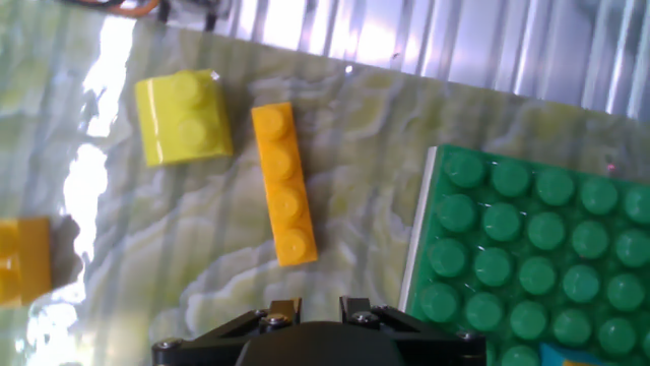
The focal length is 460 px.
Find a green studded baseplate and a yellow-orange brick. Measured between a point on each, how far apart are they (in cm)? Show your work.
Green studded baseplate: pixel (531, 269), depth ≈ 32.0 cm
Yellow-orange brick: pixel (297, 250), depth ≈ 34.5 cm
Gap in the image plane ≈ 16.5 cm
Depth gap = 34.5 - 32.0 = 2.5 cm
Total distance = √(gap in the image plane² + depth gap²) = √(16.5² + 2.5²) = 16.7 cm
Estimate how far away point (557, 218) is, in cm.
32.0
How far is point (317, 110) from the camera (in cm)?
38.3
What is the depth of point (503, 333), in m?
0.325
